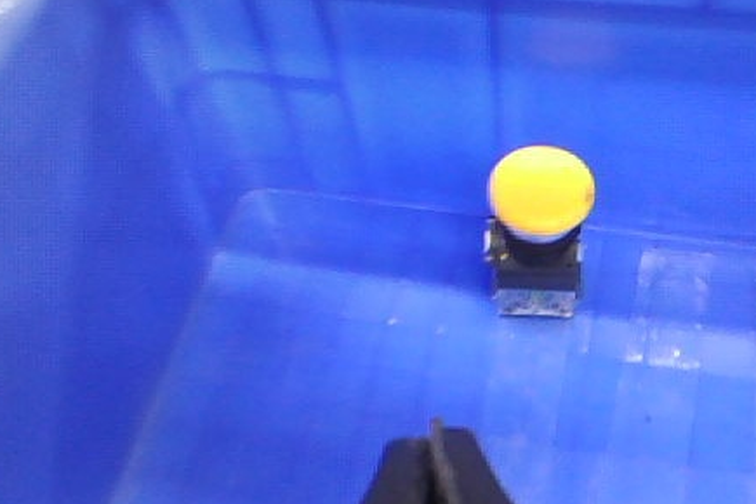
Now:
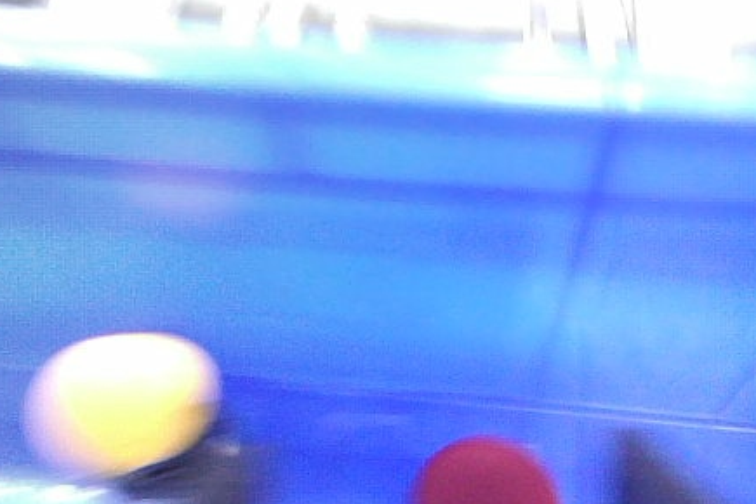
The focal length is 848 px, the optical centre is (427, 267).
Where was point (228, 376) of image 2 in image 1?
hidden
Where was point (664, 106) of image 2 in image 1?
out of view
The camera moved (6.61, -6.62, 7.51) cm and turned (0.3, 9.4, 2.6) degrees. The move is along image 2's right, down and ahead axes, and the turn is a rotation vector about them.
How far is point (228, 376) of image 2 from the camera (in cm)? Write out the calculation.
Same point in image 1: hidden, so can't triangulate
Depth ≈ 28.6 cm
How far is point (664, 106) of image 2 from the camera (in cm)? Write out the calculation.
Same point in image 1: out of view, so can't triangulate
Depth ≈ 17.1 cm
